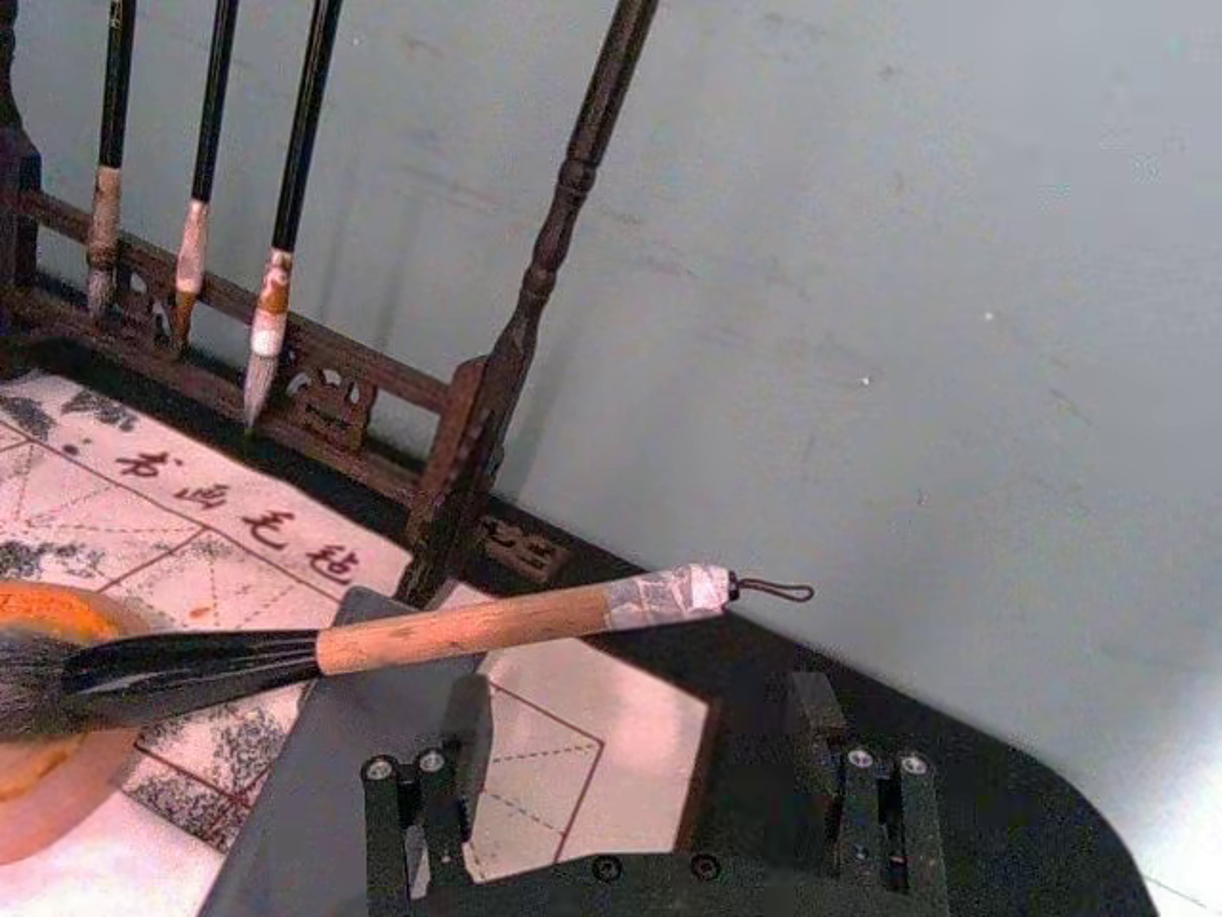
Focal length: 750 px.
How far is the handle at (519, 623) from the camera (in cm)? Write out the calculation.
Real size: about 11.4 cm
Edge pixels: (317, 659), (728, 586)
Size in the image = sqrt((728 - 317)^2 + (659 - 586)^2) = 417 px
Distance = focal length * real size / size in the image = 750 * 11.4 / 417 = 20.5 cm
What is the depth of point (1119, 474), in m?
0.367
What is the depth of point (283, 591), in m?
0.326
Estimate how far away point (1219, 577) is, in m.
0.371
